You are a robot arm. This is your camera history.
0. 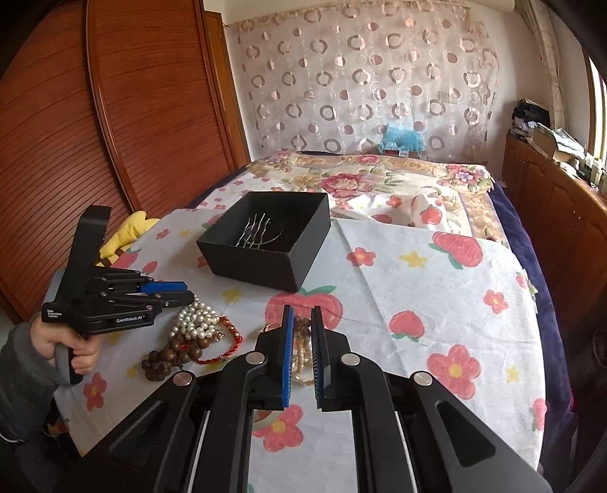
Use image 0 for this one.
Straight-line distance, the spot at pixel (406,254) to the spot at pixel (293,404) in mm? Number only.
210
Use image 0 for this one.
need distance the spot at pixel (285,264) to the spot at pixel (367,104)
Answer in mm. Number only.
1946
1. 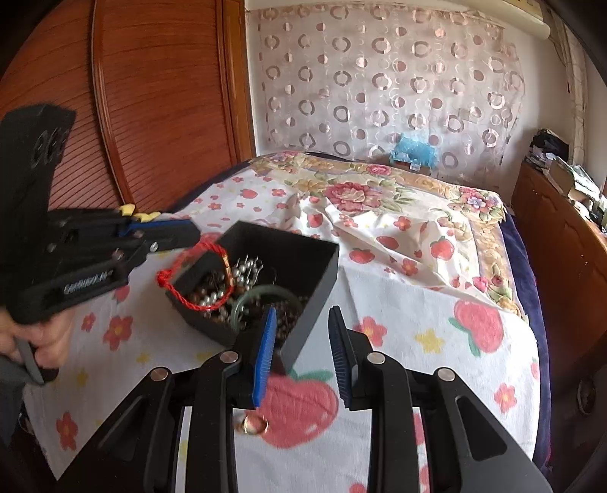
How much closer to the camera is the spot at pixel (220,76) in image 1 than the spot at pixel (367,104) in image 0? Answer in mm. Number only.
697
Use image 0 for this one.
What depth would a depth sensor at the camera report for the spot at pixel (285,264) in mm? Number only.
223
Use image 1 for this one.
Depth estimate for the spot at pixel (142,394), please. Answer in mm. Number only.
51
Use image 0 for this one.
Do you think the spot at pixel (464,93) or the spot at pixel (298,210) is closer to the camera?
spot at pixel (298,210)
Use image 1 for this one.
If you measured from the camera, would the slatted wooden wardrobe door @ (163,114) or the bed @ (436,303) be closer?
bed
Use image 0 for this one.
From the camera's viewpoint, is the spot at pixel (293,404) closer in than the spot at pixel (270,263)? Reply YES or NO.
YES
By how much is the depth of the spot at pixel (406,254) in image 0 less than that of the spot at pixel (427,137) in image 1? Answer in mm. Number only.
1237
